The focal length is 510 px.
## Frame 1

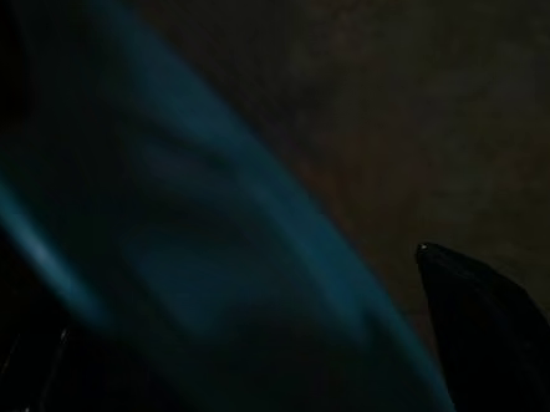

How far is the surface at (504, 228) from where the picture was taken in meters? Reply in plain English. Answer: The surface at (504, 228) sits 0.370 meters from the camera.
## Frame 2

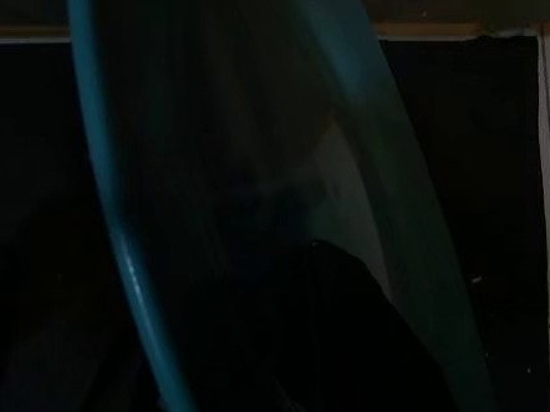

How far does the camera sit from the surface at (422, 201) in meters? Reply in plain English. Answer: The range from the camera to the surface at (422, 201) is 0.200 meters.
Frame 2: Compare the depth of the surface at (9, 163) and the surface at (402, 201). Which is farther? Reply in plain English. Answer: In terms of distance to the camera, between the surface at (9, 163) and the surface at (402, 201) the larger belongs to the surface at (9, 163).
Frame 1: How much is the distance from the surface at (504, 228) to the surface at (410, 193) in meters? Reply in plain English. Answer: Measured in 3D, the distance from the surface at (504, 228) to the surface at (410, 193) is 0.075 meters.
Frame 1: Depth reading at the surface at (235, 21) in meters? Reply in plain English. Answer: The surface at (235, 21) is at a depth of 0.447 meters.
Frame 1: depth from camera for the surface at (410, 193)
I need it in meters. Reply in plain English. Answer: The surface at (410, 193) lies at roughly 0.418 meters from the camera.
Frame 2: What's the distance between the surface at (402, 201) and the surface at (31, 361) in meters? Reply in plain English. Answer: Going straight from the surface at (402, 201) to the surface at (31, 361) covers 0.596 meters.
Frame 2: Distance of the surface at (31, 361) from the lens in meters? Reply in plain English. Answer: The surface at (31, 361) appears at a camera distance of 0.622 meters.
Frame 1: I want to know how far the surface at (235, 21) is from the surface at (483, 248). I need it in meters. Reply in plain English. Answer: Going straight from the surface at (235, 21) to the surface at (483, 248) covers 0.280 meters.
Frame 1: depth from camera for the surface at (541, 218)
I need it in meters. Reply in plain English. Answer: The surface at (541, 218) sits 0.345 meters from the camera.
